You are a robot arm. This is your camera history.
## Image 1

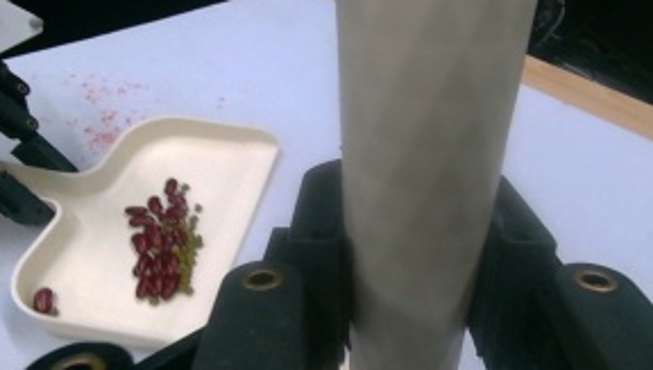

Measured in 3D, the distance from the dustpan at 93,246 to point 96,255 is 0.8 centimeters.
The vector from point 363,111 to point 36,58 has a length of 51.5 centimeters.
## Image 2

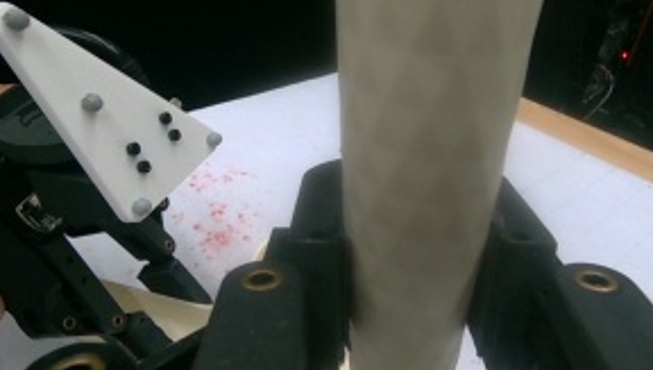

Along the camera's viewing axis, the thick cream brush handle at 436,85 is 5.8 centimeters out.
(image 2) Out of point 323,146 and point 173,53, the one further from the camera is point 173,53.
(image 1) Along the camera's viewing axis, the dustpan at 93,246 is 30.7 centimeters out.
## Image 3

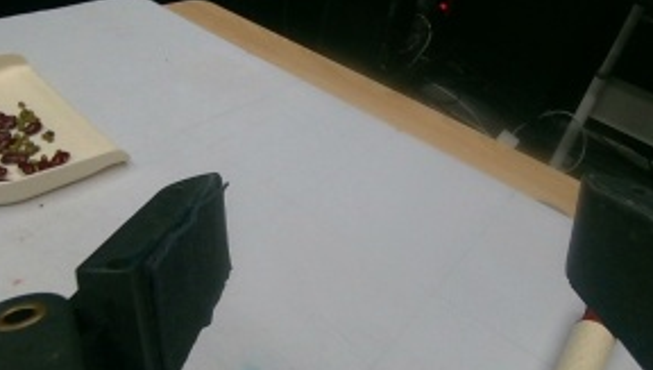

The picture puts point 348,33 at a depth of 165.8 centimeters.
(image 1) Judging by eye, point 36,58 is 48.5 centimeters from the camera.
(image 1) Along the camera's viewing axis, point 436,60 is 5.7 centimeters out.
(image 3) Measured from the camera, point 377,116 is 51.2 centimeters away.
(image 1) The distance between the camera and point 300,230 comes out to 8.1 centimeters.
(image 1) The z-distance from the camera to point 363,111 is 6.5 centimeters.
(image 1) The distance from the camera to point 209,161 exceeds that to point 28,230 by 5.1 centimeters.
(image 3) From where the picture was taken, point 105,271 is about 6.6 centimeters away.
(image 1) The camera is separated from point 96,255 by 30.1 centimeters.
